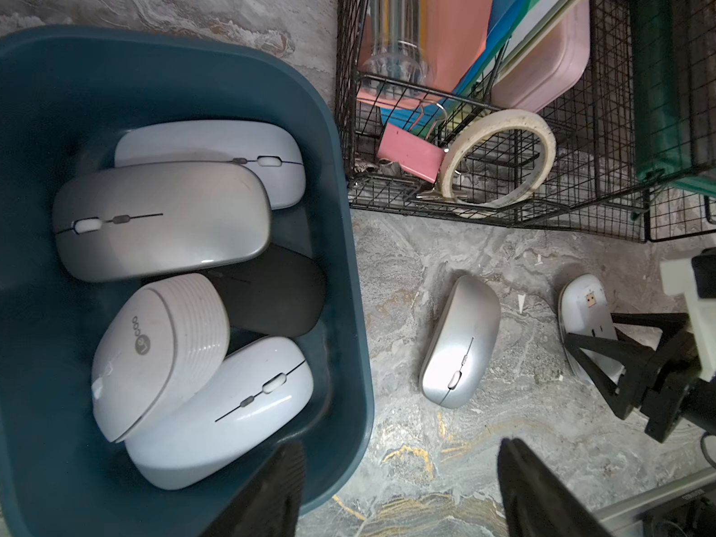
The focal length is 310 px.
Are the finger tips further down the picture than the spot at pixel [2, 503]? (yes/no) No.
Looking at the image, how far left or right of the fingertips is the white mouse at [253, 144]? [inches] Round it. Left 4 inches.
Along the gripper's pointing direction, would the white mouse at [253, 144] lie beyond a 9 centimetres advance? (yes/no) Yes.
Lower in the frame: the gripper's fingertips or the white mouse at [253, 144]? The gripper's fingertips.
